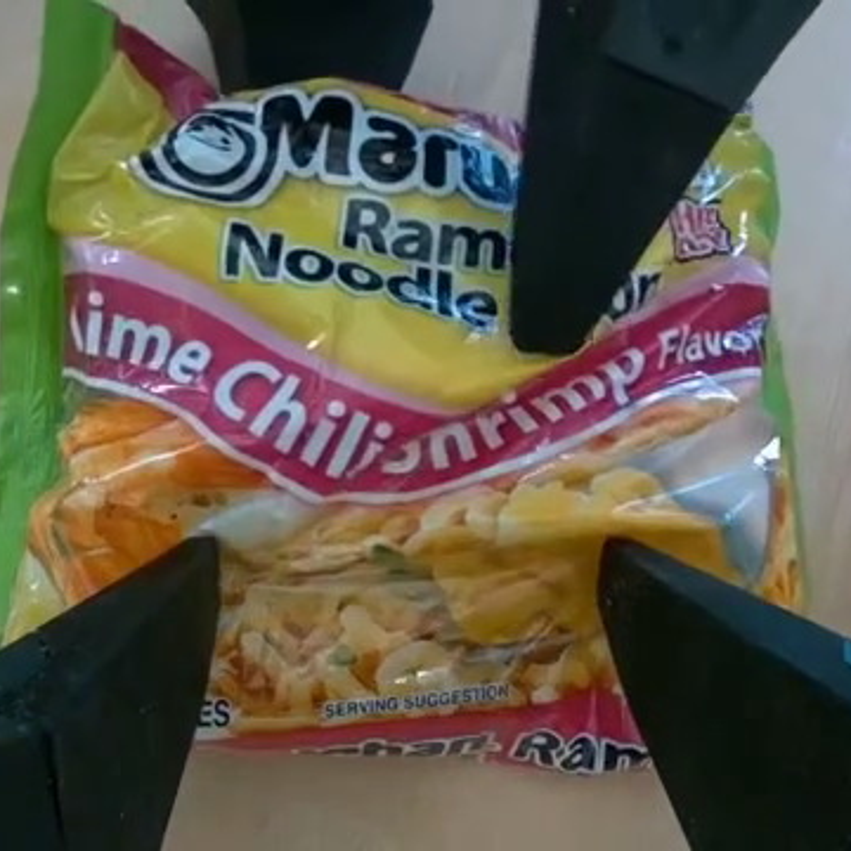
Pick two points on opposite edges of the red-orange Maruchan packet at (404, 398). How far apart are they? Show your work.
Physical size ≈ 10.4 cm
Edge pixels: (344, 752), (454, 109)
Size in pixels = sqrt((454 - 344)^2 + (752 - 109)^2) = 652 px
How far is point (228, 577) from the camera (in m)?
0.112
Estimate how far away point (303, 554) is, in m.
0.110
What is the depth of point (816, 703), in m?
0.064
